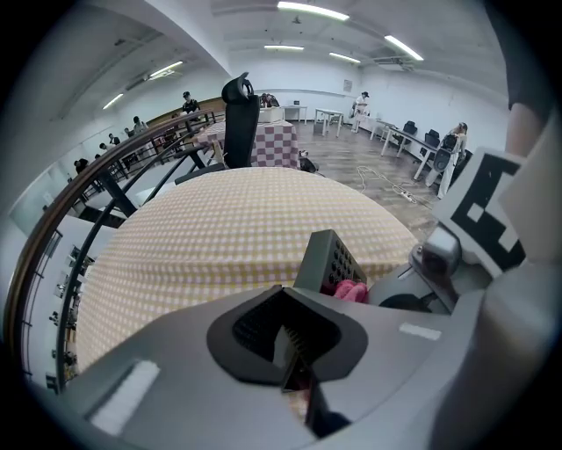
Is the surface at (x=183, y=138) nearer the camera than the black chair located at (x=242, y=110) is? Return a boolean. false
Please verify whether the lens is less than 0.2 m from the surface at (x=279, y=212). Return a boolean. false
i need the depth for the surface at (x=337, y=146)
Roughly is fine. ~338 cm
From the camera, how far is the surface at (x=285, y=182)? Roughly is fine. ~45 cm
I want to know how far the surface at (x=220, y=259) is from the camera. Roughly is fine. ~25 cm
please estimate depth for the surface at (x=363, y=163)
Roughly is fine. ~270 cm
